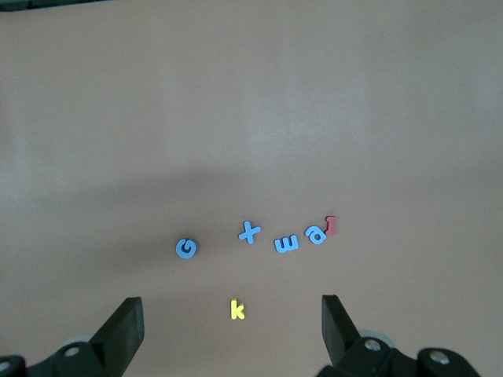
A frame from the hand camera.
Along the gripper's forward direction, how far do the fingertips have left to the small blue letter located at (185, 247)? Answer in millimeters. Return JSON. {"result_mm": 327}
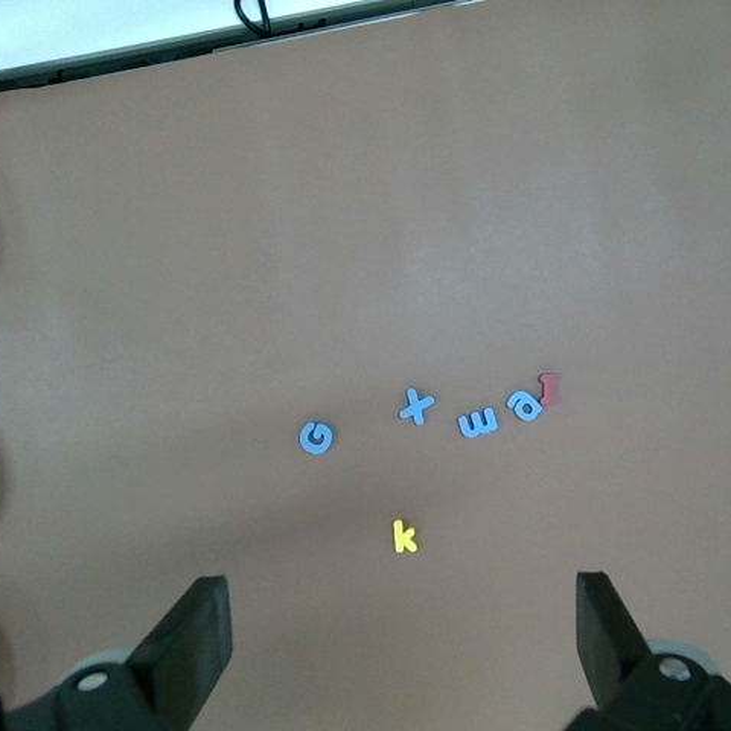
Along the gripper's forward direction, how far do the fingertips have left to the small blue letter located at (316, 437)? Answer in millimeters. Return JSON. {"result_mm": 430}
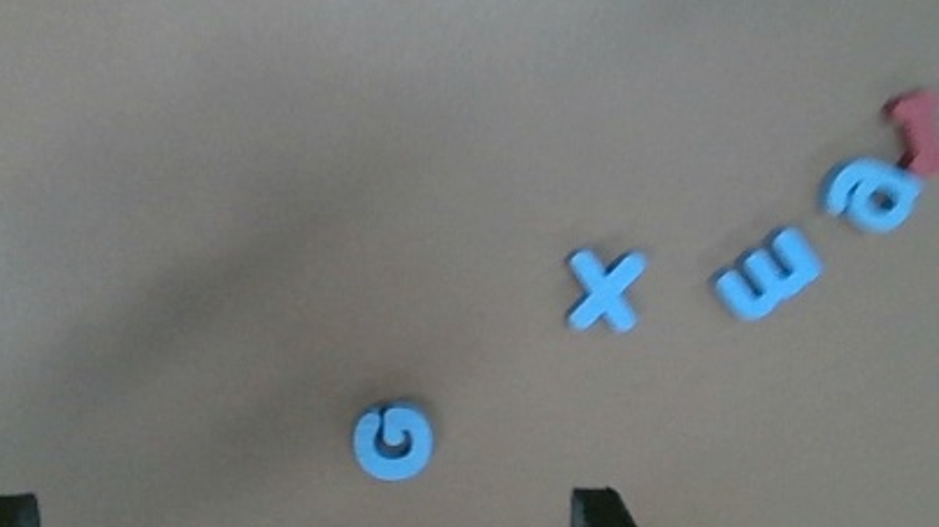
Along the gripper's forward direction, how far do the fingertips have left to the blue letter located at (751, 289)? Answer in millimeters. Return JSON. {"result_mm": 198}
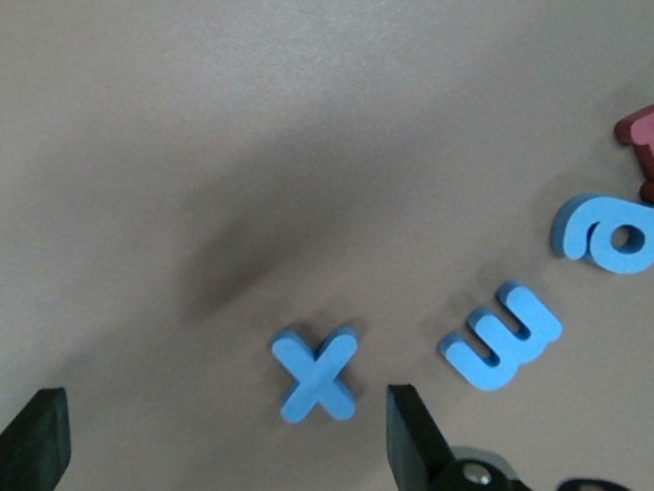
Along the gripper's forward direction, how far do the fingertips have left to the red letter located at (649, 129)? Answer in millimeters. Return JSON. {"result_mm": 16}
